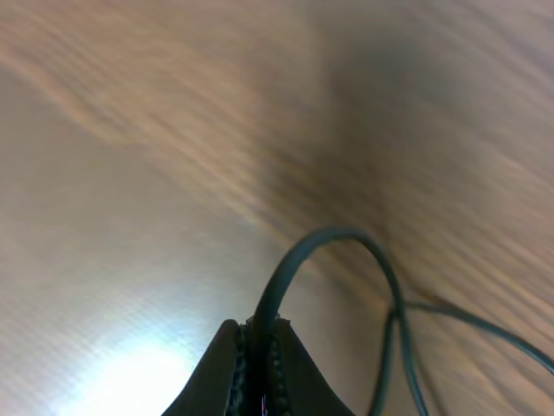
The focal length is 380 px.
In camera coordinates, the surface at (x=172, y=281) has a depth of 230 millimetres.
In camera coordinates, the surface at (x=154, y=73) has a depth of 245 millimetres.
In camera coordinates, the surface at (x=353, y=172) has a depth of 251 millimetres.
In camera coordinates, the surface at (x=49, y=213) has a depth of 227 millimetres.
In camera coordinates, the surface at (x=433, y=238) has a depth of 251 millimetres.
